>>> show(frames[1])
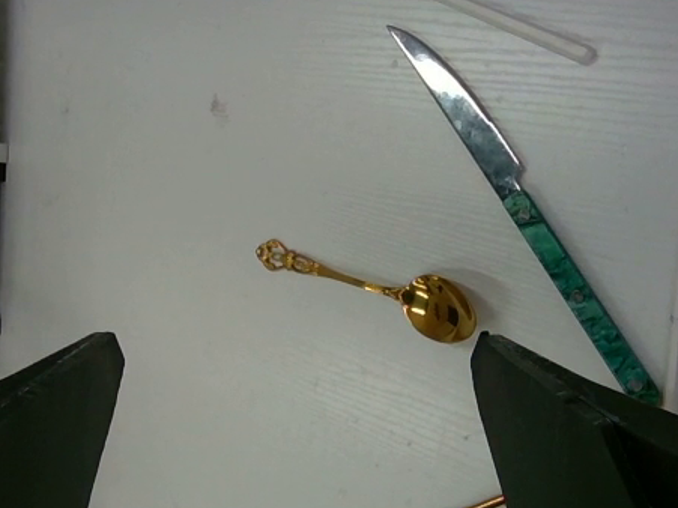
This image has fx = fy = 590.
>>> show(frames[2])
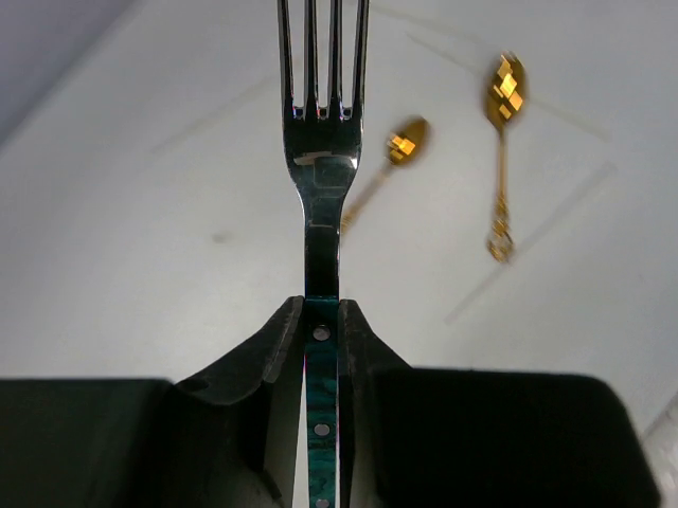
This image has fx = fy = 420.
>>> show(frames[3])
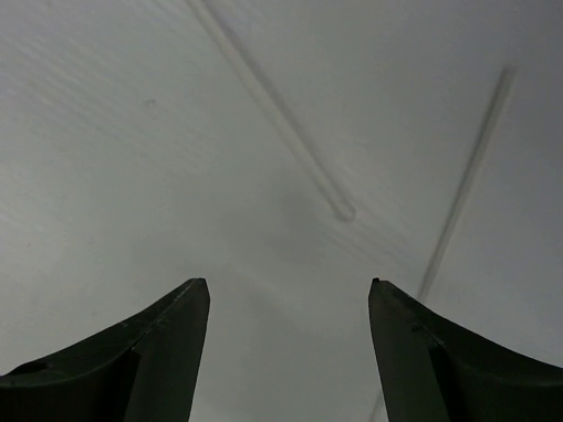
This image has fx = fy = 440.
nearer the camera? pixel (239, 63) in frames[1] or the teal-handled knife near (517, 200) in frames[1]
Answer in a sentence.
Of pixel (239, 63) in frames[1] and the teal-handled knife near (517, 200) in frames[1], the one in front from the camera's view is the teal-handled knife near (517, 200) in frames[1].
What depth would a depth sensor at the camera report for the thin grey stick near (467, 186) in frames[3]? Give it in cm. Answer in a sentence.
From where the picture was taken, the thin grey stick near (467, 186) in frames[3] is about 21.1 centimeters away.
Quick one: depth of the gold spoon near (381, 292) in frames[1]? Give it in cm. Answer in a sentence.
Seen from the camera, the gold spoon near (381, 292) in frames[1] lies at a depth of 35.1 centimeters.
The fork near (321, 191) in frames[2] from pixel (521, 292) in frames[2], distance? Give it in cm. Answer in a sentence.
The straight-line distance between the fork near (321, 191) in frames[2] and pixel (521, 292) in frames[2] is 33.9 centimeters.
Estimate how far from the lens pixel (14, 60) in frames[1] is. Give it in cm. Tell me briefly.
Pixel (14, 60) in frames[1] is at a depth of 56.5 centimeters.
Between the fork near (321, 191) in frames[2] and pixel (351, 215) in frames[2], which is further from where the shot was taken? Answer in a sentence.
Of pixel (351, 215) in frames[2] and the fork near (321, 191) in frames[2], the more distant from the viewpoint is pixel (351, 215) in frames[2].
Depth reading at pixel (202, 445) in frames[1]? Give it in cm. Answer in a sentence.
The distance between the camera and pixel (202, 445) in frames[1] comes out to 44.6 centimeters.
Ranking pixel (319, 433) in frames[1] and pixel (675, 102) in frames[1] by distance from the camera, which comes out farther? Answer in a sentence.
For pixel (319, 433) in frames[1] versus pixel (675, 102) in frames[1], the deeper object is pixel (319, 433) in frames[1].
